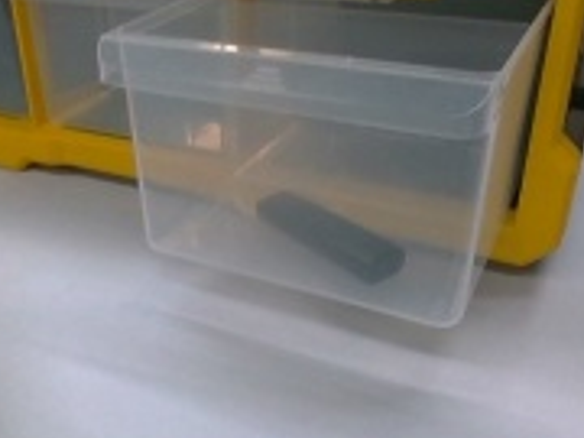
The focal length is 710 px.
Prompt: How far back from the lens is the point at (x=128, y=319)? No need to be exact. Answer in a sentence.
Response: The point at (x=128, y=319) appears at a camera distance of 10 in.

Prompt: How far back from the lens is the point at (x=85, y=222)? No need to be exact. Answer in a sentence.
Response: The point at (x=85, y=222) appears at a camera distance of 13 in.

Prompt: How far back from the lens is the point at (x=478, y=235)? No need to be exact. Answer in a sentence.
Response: The point at (x=478, y=235) appears at a camera distance of 8 in.

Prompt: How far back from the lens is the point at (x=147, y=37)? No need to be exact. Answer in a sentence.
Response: The point at (x=147, y=37) appears at a camera distance of 8 in.

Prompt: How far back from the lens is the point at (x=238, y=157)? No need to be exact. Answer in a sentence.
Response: The point at (x=238, y=157) appears at a camera distance of 9 in.

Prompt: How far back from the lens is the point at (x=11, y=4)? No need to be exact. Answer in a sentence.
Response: The point at (x=11, y=4) appears at a camera distance of 13 in.

